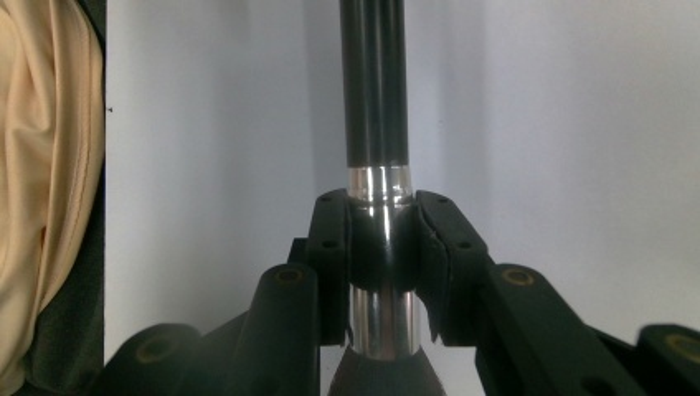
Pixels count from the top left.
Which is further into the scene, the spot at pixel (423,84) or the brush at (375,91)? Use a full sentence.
When the spot at pixel (423,84) and the brush at (375,91) are compared by camera distance, the farther is the spot at pixel (423,84).

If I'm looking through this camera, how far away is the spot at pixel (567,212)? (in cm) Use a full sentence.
The camera sees the spot at pixel (567,212) at a depth of 15.6 centimeters.

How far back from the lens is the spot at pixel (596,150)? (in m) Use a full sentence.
In this image, the depth of the spot at pixel (596,150) is roughly 0.155 meters.

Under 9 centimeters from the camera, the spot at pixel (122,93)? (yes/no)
no

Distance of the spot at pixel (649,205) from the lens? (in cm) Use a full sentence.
The camera is separated from the spot at pixel (649,205) by 15.4 centimeters.

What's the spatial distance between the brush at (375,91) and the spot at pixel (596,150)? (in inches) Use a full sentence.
The real-world distance between the brush at (375,91) and the spot at pixel (596,150) is approximately 4.9 inches.

